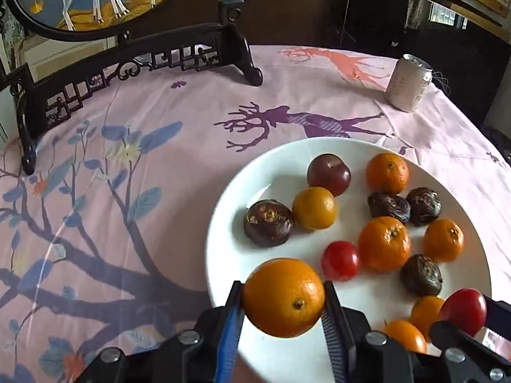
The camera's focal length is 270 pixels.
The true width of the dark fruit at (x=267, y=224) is 1.5 inches.
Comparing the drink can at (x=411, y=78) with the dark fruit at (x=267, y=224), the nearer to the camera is the dark fruit.
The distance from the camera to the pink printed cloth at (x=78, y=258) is 7.7 inches.
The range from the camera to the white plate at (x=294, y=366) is 6.3 inches.
